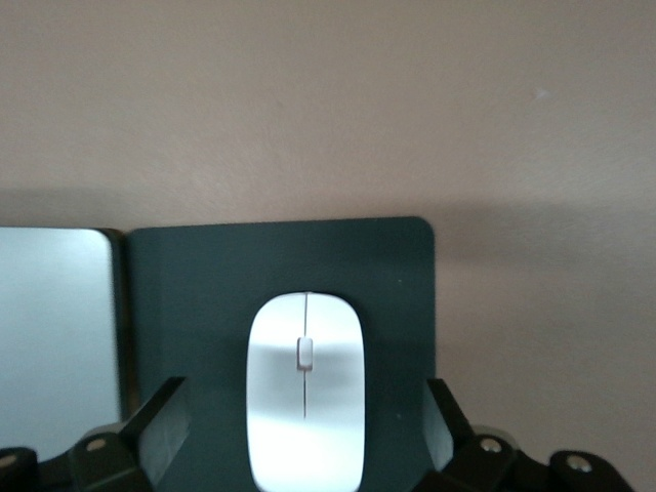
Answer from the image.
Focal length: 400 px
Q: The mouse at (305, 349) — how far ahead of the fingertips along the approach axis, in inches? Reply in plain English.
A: The remaining forward travel before the fingers are even with the mouse at (305, 349) is 1.2 inches.
